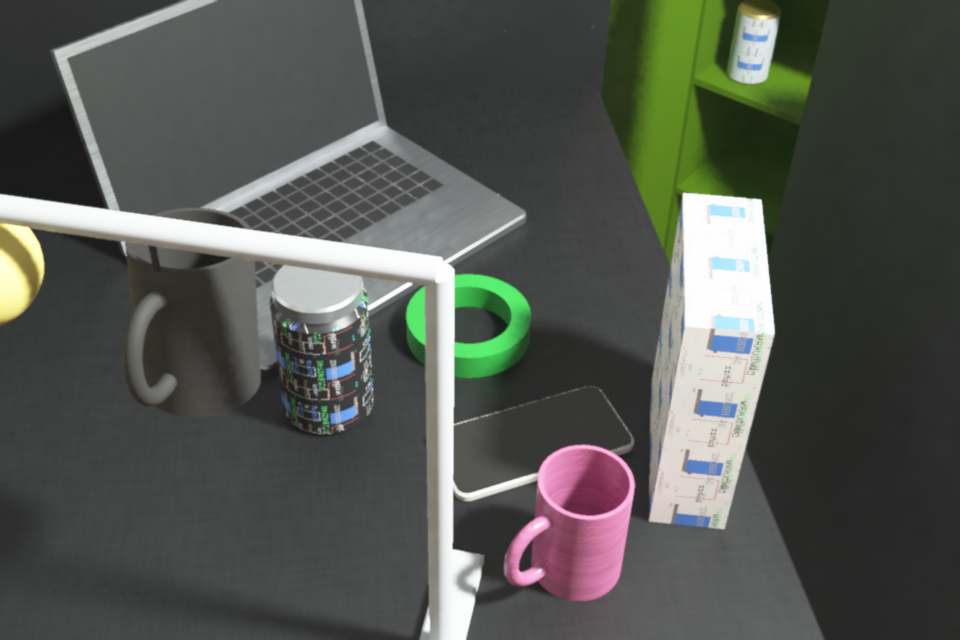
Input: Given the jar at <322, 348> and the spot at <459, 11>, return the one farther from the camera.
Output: spot at <459, 11>
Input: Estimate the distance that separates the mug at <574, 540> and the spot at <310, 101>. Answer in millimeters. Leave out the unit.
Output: 599
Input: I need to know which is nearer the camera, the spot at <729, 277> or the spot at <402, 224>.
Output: spot at <729, 277>
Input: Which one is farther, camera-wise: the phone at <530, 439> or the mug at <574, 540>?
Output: phone
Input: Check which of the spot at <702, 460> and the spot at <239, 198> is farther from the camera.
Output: spot at <239, 198>
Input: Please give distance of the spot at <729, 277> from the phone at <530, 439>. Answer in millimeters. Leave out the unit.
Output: 235
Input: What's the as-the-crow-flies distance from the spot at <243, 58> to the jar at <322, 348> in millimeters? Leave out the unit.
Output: 382
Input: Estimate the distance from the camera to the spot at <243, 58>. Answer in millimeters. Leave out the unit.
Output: 1142
